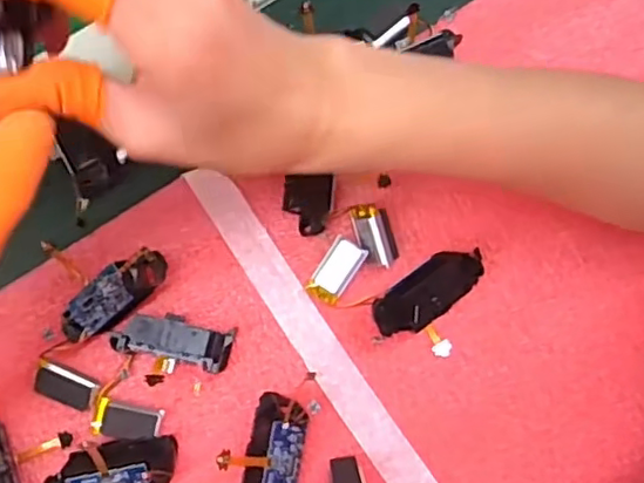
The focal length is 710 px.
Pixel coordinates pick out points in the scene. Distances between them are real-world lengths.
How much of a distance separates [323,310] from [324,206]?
50mm

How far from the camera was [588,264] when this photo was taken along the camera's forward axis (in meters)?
0.354

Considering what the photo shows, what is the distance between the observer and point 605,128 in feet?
0.975

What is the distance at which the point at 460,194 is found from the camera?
1.172 ft

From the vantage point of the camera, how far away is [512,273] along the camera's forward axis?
35.0cm

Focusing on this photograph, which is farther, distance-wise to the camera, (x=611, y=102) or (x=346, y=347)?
(x=346, y=347)

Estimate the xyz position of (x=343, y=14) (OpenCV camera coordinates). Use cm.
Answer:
(1.1, -12.4, 38.8)

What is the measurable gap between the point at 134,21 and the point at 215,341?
0.165 m

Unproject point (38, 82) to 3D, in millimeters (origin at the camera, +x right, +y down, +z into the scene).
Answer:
(-89, -50, 221)

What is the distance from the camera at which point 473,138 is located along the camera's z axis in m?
0.289

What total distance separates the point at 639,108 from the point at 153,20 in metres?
0.202

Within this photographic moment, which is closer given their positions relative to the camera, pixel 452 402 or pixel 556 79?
pixel 556 79

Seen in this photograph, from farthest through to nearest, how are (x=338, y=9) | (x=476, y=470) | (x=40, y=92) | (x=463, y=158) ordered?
(x=338, y=9) → (x=476, y=470) → (x=463, y=158) → (x=40, y=92)

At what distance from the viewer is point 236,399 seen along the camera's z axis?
331mm

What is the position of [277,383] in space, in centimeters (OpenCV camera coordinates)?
(-2.1, 6.7, 33.4)

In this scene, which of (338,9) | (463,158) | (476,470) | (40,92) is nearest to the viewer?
(40,92)

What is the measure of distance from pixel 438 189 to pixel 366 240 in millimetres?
50

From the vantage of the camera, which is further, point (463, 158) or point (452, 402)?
point (452, 402)

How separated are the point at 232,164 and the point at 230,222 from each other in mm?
112

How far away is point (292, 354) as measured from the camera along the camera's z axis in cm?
33.6

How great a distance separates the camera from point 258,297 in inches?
13.38

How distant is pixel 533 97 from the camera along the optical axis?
0.295 m

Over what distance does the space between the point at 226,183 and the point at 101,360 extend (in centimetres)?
10.3
